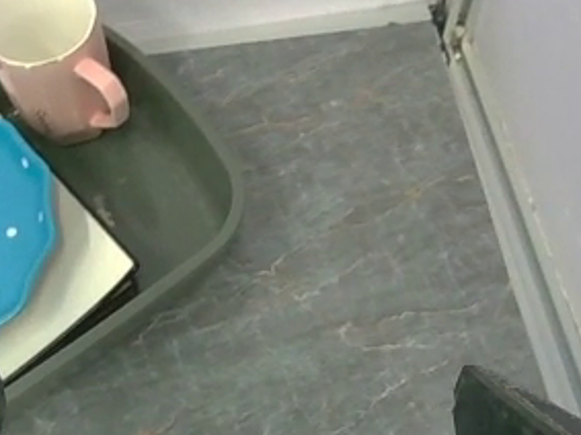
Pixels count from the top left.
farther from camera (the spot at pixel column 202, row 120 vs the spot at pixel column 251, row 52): The spot at pixel column 251, row 52
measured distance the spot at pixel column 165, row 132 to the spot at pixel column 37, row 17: 12.3 cm
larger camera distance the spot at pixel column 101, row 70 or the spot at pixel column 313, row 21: The spot at pixel column 313, row 21
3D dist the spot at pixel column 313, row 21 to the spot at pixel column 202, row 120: 19.2 cm
